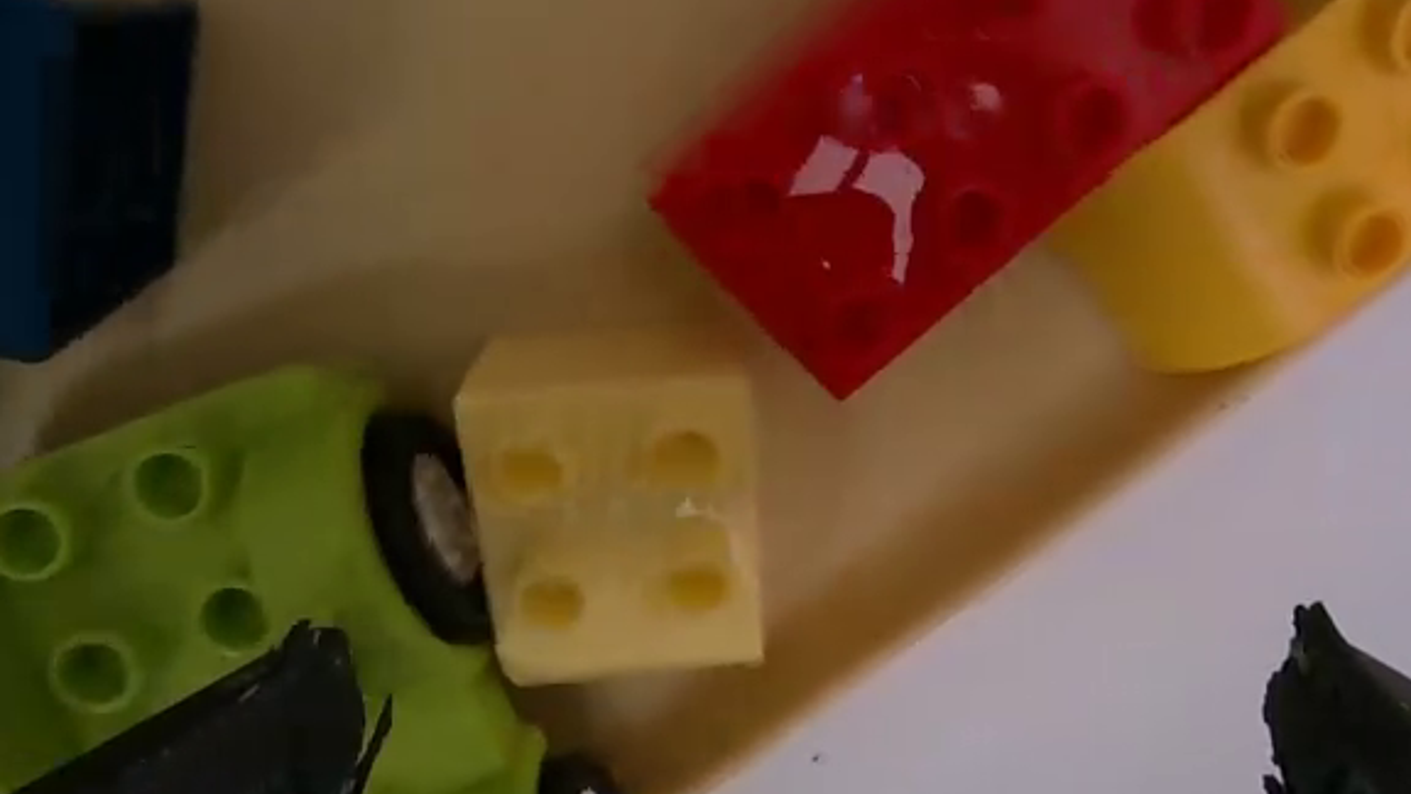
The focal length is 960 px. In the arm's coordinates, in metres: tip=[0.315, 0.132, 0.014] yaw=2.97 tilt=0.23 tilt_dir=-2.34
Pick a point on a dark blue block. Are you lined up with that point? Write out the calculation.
Dark blue block: at (96, 148)
Where the gripper would land: (770, 505)
Gap right in the picture ≈ -0.066 m
Gap up in the picture ≈ 0.053 m
Picture right, in the arm's axes = (cos(yaw), sin(yaw)) = (cos(2.97), sin(2.97)) = (-0.985, 0.171)
Picture up, in the arm's axes = (-sin(yaw), cos(yaw)) = (-0.171, -0.985)
Move = gap right × picture right + gap up × picture up = -0.066 × (-0.985, 0.171) + 0.053 × (-0.171, -0.985) = (0.056, -0.063) m
New position = tip + move = (0.315, 0.132) + (0.056, -0.063) = (0.371, 0.069) m
Distance to move = √(0.056² + (-0.063)²) = 0.084 m
Lined up (within 0.02 m)? 0.084 ≥ 0.02, so no
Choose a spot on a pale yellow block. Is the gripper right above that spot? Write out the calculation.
Pale yellow block: at (613, 508)
Where the gripper would land: (770, 505)
Gap right in the picture ≈ -0.020 m
Gap up in the picture ≈ 0.011 m
Picture right, in the arm's axes = (cos(yaw), sin(yaw)) = (cos(2.97), sin(2.97)) = (-0.985, 0.171)
Picture up, in the arm's axes = (-sin(yaw), cos(yaw)) = (-0.171, -0.985)
Move = gap right × picture right + gap up × picture up = -0.020 × (-0.985, 0.171) + 0.011 × (-0.171, -0.985) = (0.018, -0.014) m
New position = tip + move = (0.315, 0.132) + (0.018, -0.014) = (0.333, 0.118) m
Distance to move = √(0.018² + (-0.014)²) = 0.023 m
Lined up (within 0.02 m)? 0.023 ≥ 0.02, so no
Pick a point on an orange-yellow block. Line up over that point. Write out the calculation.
Orange-yellow block: at (1336, 138)
Where the gripper would land: (770, 505)
Gap right in the picture ≈ 0.060 m
Gap up in the picture ≈ 0.052 m
Picture right, in the arm's axes = (cos(yaw), sin(yaw)) = (cos(2.97), sin(2.97)) = (-0.985, 0.171)
Picture up, in the arm's axes = (-sin(yaw), cos(yaw)) = (-0.171, -0.985)
Move = gap right × picture right + gap up × picture up = 0.060 × (-0.985, 0.171) + 0.052 × (-0.171, -0.985) = (-0.068, -0.041) m
New position = tip + move = (0.315, 0.132) + (-0.068, -0.041) = (0.247, 0.091) m
Distance to move = √((-0.068)² + (-0.041)²) = 0.079 m
Lined up before the move (within 0.02 m)? 0.079 ≥ 0.02, so no
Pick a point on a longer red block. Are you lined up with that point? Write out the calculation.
Longer red block: at (968, 86)
Where the gripper would land: (770, 505)
Gap right in the picture ≈ 0.020 m
Gap up in the picture ≈ 0.057 m
Picture right, in the arm's axes = (cos(yaw), sin(yaw)) = (cos(2.97), sin(2.97)) = (-0.985, 0.171)
Picture up, in the arm's axes = (-sin(yaw), cos(yaw)) = (-0.171, -0.985)
Move = gap right × picture right + gap up × picture up = 0.020 × (-0.985, 0.171) + 0.057 × (-0.171, -0.985) = (-0.029, -0.053) m
New position = tip + move = (0.315, 0.132) + (-0.029, -0.053) = (0.286, 0.079) m
Distance to move = √((-0.029)² + (-0.053)²) = 0.060 m
Lined up (within 0.02 m)? 0.060 ≥ 0.02, so no
